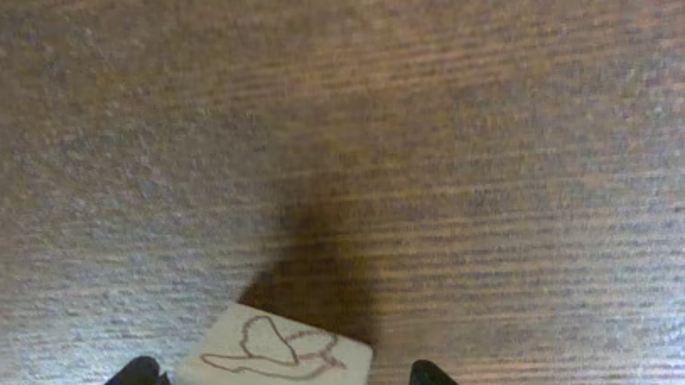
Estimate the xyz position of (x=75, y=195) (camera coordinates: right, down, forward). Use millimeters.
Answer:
(-60, 1, 117)

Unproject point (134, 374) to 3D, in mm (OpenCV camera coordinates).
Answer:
(-32, 28, 82)

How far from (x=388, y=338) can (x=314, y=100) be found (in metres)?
0.050

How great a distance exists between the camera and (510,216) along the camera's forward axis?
0.341 ft

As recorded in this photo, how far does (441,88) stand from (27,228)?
0.097 meters

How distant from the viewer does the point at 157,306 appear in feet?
0.389

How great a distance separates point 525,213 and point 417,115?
2.6 centimetres

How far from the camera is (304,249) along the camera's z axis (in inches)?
4.37

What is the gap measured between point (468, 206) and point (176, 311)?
0.216 ft

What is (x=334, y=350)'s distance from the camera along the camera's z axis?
0.348 feet

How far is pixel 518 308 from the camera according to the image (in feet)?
0.350

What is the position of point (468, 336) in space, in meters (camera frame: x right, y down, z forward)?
(0.024, 0.028, 0.109)

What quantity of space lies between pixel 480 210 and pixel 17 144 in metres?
0.101

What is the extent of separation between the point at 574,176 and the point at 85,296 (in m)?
0.105

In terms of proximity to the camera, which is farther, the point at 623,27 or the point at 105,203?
the point at 105,203

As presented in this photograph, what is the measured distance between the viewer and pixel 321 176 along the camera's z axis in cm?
10.8

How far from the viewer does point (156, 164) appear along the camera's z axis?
0.112 meters

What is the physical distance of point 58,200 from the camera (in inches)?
4.63

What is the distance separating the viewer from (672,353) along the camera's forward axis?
0.104 metres
